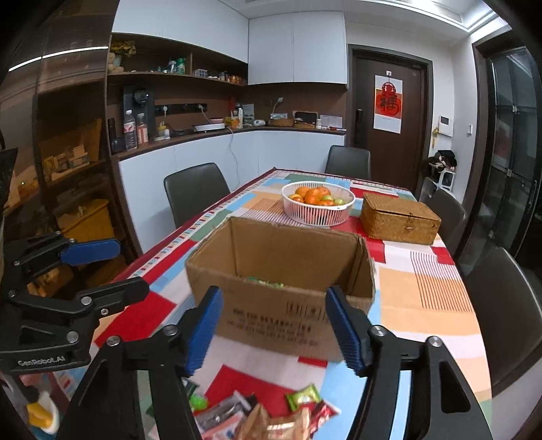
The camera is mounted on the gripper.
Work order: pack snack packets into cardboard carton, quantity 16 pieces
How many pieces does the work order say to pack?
16 pieces
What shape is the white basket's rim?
Rounded, like an oval
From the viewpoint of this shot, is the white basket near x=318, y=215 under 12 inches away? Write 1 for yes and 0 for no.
0
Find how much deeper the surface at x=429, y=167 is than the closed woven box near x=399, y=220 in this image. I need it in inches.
roughly 48.0 inches
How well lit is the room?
The room is brightly and fairly evenly lit.
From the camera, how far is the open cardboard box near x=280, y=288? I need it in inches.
roughly 8.4 inches
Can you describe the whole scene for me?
Black robot grippers with blue tips are at a table covered with a colourful patterned cloth. On the table are an open cardboard box, a white basket of orange fruit, a woven box and some packaged items. Dark chairs stand around it, with a counter, cabinets and a dark door behind.
